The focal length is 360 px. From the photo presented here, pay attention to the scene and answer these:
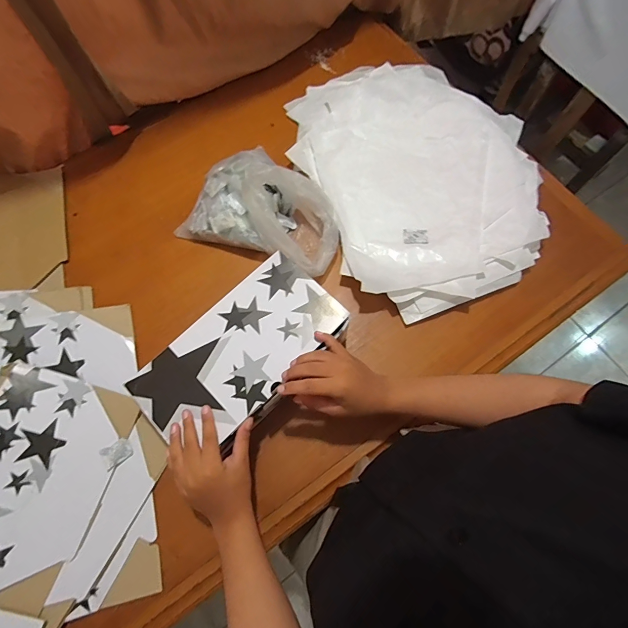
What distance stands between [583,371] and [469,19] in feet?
3.97

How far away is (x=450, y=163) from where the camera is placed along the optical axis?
0.67m

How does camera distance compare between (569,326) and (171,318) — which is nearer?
(171,318)

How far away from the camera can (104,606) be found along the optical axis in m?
0.48

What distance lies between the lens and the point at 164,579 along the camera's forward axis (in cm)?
49.2

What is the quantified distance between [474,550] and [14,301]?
0.74 metres

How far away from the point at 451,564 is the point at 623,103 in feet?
3.32

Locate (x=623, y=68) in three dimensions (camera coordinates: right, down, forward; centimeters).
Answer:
(66.9, -53.1, 79.1)

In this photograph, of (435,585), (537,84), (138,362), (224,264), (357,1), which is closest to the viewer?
(435,585)

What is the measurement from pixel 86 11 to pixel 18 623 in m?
0.84

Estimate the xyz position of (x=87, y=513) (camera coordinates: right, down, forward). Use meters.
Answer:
(-0.312, 0.275, 0.498)

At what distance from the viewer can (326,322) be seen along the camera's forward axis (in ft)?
1.61

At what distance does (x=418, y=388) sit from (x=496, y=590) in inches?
8.90

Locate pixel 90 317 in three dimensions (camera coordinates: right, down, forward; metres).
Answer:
(-0.363, 0.006, 0.589)

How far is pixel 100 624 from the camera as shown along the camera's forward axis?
475 mm

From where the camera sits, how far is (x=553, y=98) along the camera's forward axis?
4.331ft

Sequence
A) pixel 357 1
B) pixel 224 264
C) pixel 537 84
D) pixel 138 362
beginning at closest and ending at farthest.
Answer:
1. pixel 138 362
2. pixel 224 264
3. pixel 357 1
4. pixel 537 84

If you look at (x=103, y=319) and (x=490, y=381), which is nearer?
(x=490, y=381)

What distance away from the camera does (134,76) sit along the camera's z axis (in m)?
0.64

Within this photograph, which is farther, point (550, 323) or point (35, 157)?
point (35, 157)

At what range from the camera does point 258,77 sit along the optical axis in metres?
0.79

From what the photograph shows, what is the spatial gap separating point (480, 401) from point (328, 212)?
0.37 m

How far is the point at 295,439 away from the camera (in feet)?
1.80
